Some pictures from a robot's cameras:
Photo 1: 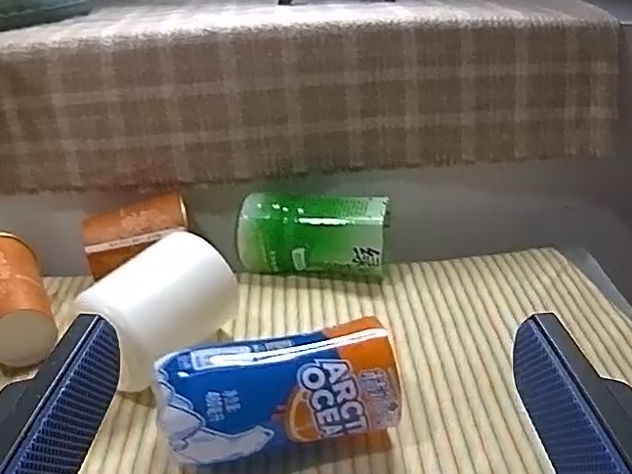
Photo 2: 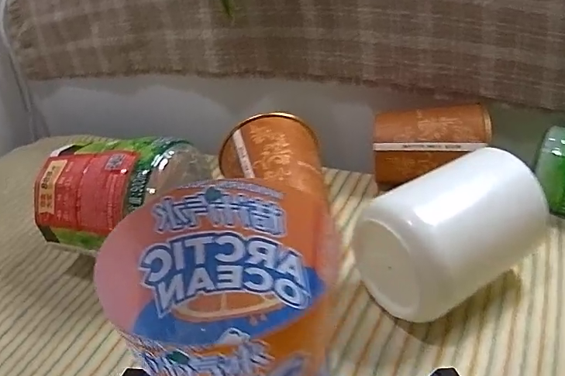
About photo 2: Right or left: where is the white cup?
right
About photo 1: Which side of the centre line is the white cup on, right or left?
left
